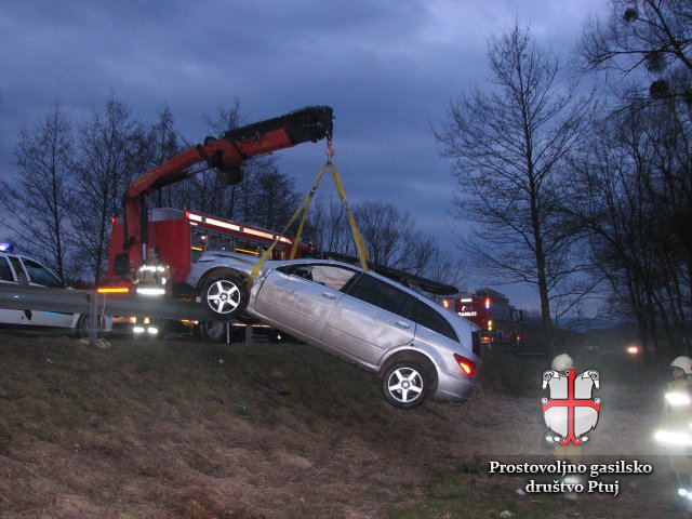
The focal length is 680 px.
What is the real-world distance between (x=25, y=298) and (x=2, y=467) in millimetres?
3946

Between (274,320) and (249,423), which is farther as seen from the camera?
(249,423)

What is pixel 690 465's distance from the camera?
7367 millimetres

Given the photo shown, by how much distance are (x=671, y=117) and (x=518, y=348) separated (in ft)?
33.9

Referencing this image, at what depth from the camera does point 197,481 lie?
7.09 metres

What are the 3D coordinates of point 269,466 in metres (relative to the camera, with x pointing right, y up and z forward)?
(-0.95, -2.57, 8.38)

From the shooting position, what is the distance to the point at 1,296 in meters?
8.92

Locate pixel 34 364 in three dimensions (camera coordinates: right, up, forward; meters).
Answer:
(-3.82, -1.29, 8.27)

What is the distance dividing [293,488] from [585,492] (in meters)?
3.69

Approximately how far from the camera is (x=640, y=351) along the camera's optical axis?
25.8m

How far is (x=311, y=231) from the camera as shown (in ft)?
110

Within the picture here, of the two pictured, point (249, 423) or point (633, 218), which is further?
point (633, 218)

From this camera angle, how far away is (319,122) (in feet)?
29.2

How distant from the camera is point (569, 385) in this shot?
6.34 metres

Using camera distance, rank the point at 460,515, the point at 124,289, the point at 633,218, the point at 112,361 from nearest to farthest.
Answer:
the point at 460,515 → the point at 112,361 → the point at 124,289 → the point at 633,218

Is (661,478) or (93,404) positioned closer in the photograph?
(93,404)

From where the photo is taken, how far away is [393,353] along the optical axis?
7.71 m

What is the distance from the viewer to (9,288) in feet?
29.6

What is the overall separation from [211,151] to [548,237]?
1064 centimetres

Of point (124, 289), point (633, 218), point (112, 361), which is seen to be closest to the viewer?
point (112, 361)

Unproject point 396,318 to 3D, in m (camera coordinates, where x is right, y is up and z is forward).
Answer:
(0.59, -0.69, 7.86)

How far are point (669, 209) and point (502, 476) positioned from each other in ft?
45.6

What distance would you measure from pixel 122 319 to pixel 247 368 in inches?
134
